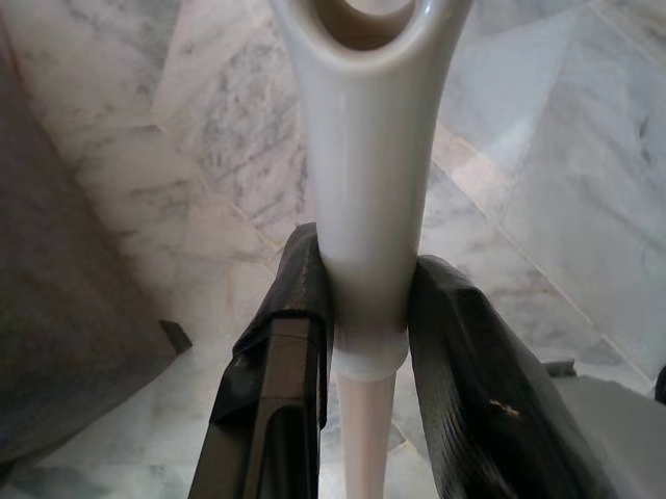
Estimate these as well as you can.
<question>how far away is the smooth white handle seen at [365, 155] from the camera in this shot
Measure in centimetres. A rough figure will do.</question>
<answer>6</answer>
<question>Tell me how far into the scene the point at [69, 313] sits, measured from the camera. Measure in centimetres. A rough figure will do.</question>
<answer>45</answer>
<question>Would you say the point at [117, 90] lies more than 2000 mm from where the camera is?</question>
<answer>No</answer>
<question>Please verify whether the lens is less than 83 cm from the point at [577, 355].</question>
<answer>Yes</answer>
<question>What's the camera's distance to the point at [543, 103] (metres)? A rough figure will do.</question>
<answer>0.62</answer>
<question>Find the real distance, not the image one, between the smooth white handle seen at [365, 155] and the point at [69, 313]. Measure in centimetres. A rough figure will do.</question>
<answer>50</answer>
